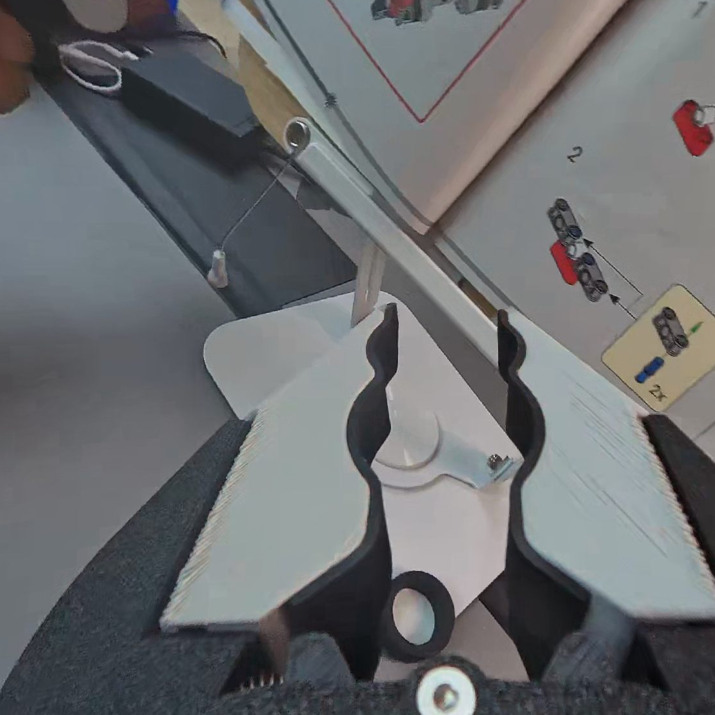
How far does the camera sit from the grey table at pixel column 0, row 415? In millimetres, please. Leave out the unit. 283
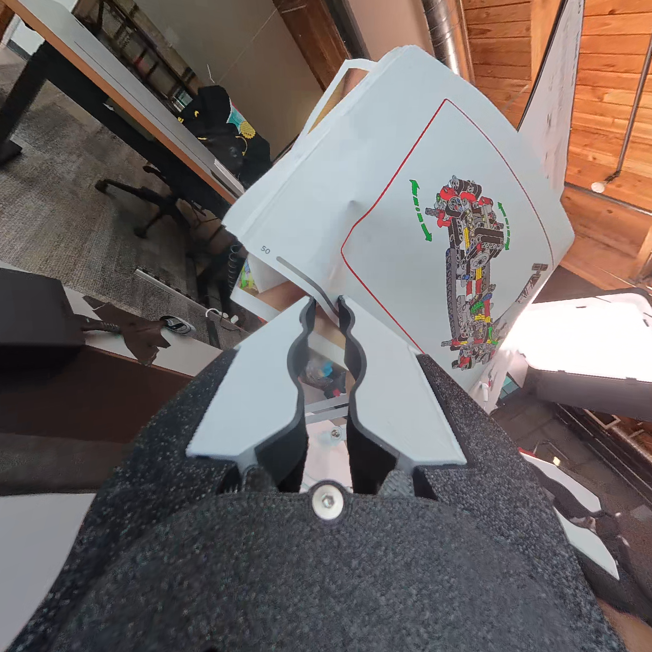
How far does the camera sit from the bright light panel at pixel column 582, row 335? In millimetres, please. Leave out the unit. 543
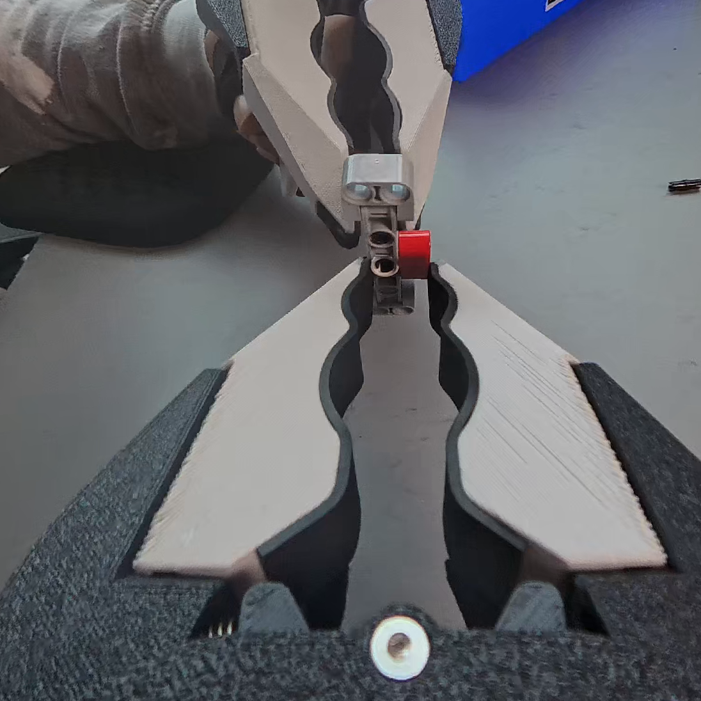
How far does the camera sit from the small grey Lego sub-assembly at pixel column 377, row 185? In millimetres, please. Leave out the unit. 113
